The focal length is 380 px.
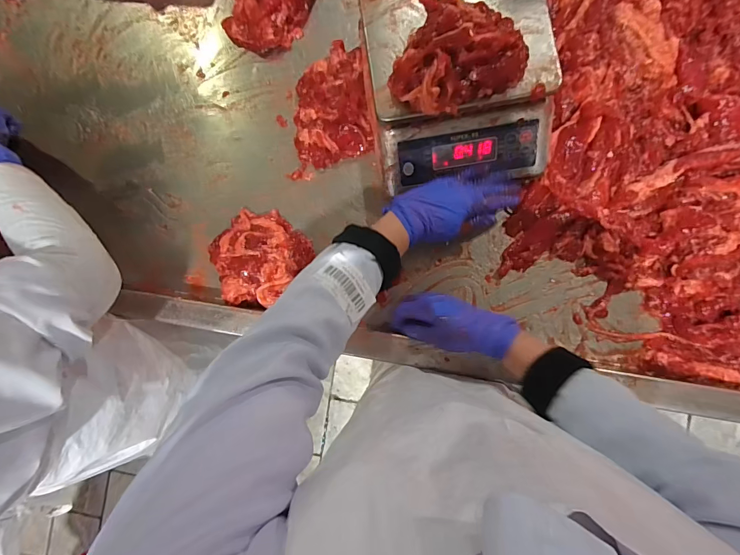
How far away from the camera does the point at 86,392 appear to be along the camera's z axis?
452 mm

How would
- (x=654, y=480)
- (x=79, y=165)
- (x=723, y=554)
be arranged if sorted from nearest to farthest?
(x=723, y=554) < (x=654, y=480) < (x=79, y=165)

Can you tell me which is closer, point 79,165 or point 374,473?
point 374,473

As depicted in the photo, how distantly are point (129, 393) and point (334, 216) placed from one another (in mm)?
380

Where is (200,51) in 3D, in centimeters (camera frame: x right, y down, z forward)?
(-27.5, -36.3, 62.0)

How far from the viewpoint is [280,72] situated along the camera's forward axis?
608mm

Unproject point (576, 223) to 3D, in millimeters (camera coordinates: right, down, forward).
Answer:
(288, -75, 534)

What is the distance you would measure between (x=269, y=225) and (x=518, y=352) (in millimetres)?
380

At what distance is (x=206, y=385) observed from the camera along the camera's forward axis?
27.8 cm

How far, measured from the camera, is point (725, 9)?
47.9 cm

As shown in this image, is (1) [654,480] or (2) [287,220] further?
(2) [287,220]

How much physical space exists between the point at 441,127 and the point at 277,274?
29.6cm

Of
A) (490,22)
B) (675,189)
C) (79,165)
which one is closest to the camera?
(490,22)

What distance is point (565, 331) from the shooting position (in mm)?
537

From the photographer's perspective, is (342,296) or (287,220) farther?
(287,220)

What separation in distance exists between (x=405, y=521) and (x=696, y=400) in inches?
19.49

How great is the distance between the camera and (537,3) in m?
0.474

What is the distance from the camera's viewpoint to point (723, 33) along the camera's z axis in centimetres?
48.0

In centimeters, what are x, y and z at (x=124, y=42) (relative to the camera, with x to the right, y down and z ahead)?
(-41.3, -39.4, 64.5)

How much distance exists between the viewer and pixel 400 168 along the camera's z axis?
1.704 feet

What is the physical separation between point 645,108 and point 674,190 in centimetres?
11.1

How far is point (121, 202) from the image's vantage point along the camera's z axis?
60.5 cm

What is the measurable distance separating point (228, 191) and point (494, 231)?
41.4 centimetres
